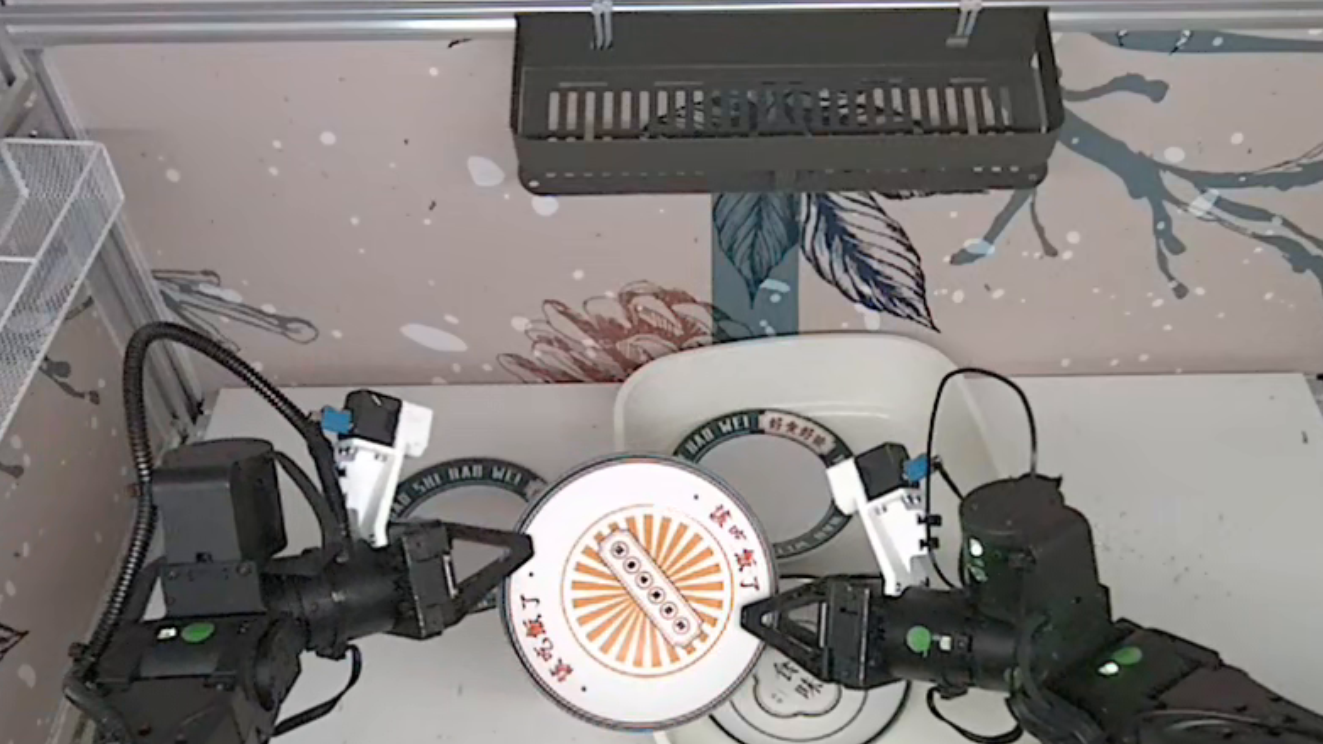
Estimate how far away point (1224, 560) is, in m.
1.10
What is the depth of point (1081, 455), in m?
1.19
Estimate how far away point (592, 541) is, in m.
0.81
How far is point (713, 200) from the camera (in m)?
1.12
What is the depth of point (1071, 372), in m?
1.26
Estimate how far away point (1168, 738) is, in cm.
59.7
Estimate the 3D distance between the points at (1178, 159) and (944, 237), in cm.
21.2
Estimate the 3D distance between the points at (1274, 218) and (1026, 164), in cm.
35.1
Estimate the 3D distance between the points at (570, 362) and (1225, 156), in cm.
63.8
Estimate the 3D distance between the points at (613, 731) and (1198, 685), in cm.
34.9
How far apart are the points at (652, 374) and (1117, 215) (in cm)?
45.1
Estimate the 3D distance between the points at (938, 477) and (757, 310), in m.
0.50
